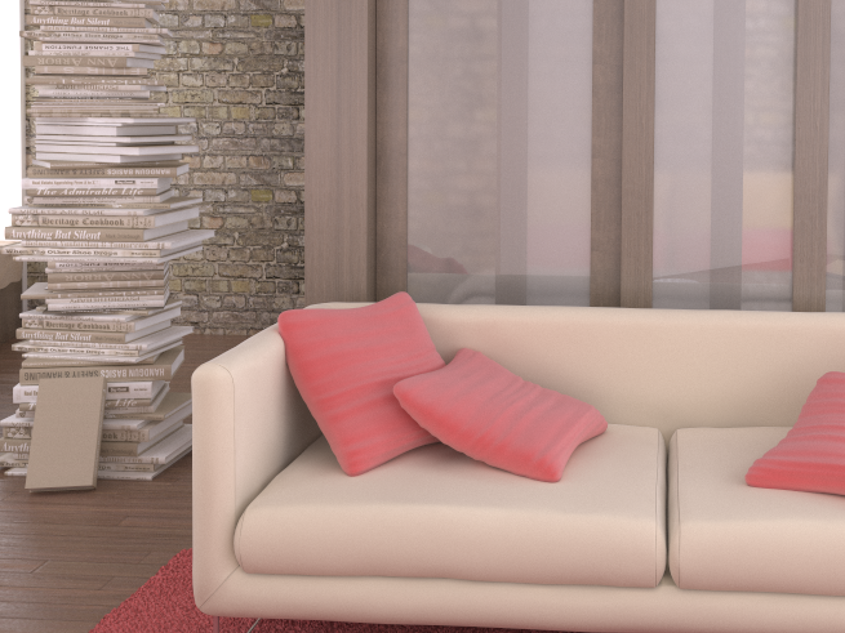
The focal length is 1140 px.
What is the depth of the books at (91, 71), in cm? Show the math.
Endpoints: (32, 69), (149, 72)
True span ≈ 44.4 cm
Span in pixels = √((149 - 32)² + (72 - 69)²) = 117 px
Depth = focal length · true span / span in pixels = 1140 · 44.4 / 117 = 432.6 cm
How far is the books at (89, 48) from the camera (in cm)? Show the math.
Endpoints: (34, 48), (166, 51)
True span ≈ 50.2 cm
Span in pixels = √((166 - 34)² + (51 - 48)²) = 132 px
Depth = focal length · true span / span in pixels = 1140 · 50.2 / 132 = 433.5 cm
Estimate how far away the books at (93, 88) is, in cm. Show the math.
Endpoints: (35, 87), (166, 90)
True span ≈ 50.2 cm
Span in pixels = √((166 - 35)² + (90 - 87)²) = 131 px
Depth = focal length · true span / span in pixels = 1140 · 50.2 / 131 = 436.9 cm
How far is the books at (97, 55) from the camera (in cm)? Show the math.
Endpoints: (29, 54), (161, 57)
True span ≈ 50.1 cm
Span in pixels = √((161 - 29)² + (57 - 54)²) = 132 px
Depth = focal length · true span / span in pixels = 1140 · 50.1 / 132 = 432.7 cm
